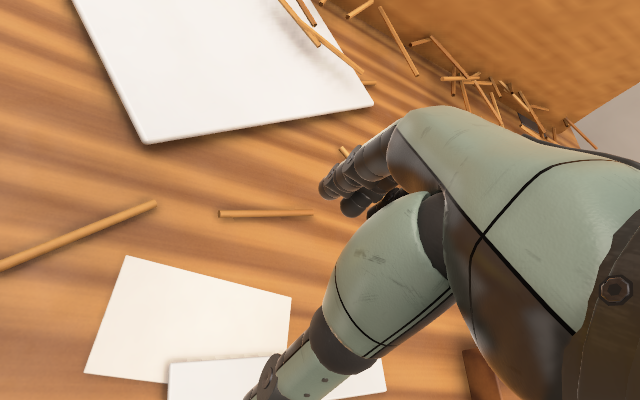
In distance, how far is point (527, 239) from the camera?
62 millimetres

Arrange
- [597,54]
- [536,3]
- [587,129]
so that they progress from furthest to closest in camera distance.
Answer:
[587,129]
[597,54]
[536,3]

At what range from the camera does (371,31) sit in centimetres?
60.9

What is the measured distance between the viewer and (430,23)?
1.954ft

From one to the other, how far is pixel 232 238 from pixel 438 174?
245mm

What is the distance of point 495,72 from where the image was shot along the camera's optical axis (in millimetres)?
687

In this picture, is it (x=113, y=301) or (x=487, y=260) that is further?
(x=113, y=301)

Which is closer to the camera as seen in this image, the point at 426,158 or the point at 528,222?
the point at 528,222

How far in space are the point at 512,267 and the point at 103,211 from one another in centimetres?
27.6

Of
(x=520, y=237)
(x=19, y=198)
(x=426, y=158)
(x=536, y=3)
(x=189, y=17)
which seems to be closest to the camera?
(x=520, y=237)

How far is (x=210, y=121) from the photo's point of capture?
336 millimetres

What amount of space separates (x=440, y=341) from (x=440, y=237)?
347mm

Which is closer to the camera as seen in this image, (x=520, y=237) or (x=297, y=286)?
(x=520, y=237)

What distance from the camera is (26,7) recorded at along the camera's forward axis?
1.001ft

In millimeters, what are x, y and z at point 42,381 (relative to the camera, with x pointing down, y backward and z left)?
(100, -211, 153)

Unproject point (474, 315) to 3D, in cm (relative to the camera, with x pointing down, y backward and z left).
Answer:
(2.2, -7.1, -2.9)

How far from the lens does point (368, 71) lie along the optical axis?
21.62 inches

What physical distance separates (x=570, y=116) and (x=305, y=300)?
2.507 feet

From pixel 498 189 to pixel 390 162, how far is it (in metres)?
0.054

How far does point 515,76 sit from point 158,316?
2.317 feet

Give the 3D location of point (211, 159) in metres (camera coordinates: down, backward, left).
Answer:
(-0.036, -0.337, 0.095)

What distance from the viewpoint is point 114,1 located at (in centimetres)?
33.7

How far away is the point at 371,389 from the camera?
1.038 ft
